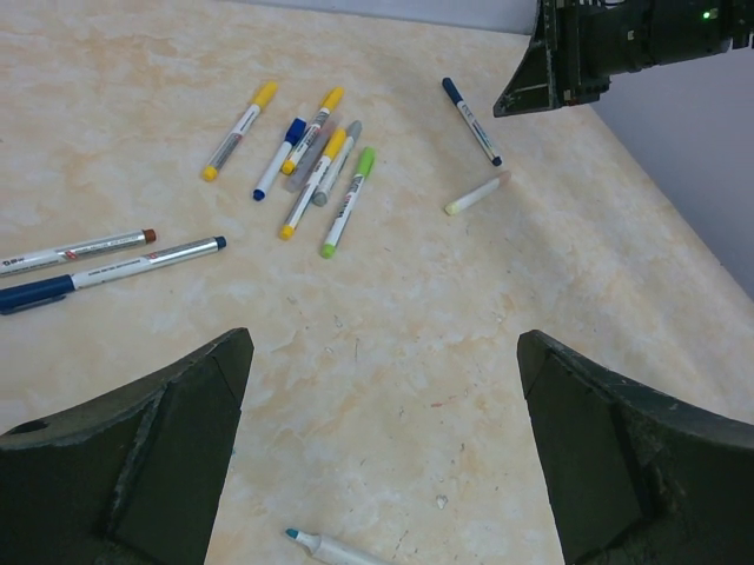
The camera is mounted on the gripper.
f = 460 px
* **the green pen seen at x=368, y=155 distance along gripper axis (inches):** 11.9
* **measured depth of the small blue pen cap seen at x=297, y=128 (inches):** 16.7
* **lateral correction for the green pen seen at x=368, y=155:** left
